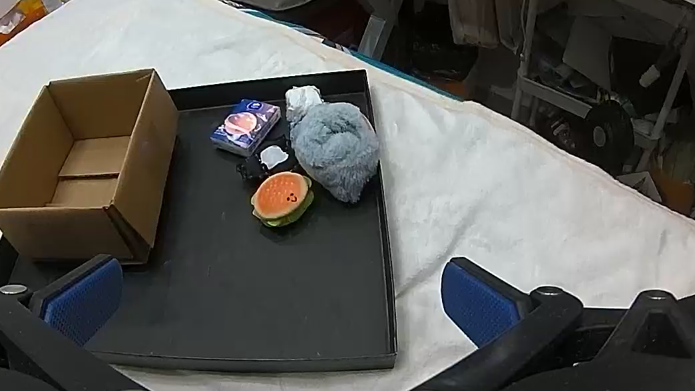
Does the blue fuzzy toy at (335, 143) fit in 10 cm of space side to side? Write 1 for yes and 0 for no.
1
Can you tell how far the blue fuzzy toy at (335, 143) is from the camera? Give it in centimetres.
45.4 cm
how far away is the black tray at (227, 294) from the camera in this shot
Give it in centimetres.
42.8 cm
